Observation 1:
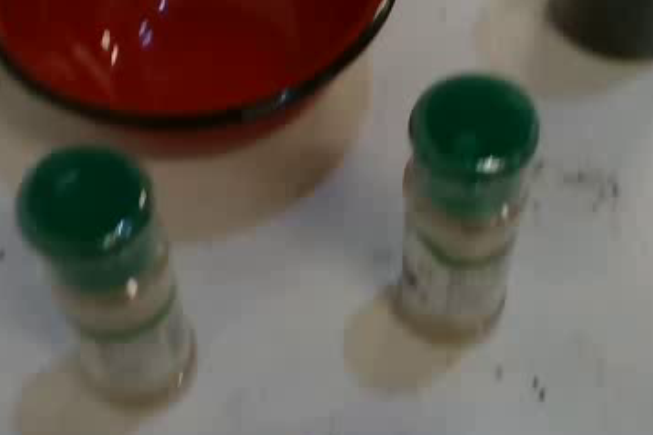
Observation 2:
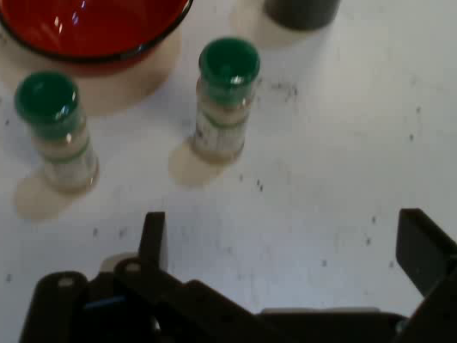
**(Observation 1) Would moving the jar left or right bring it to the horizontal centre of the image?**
Right.

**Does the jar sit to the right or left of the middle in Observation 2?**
Left.

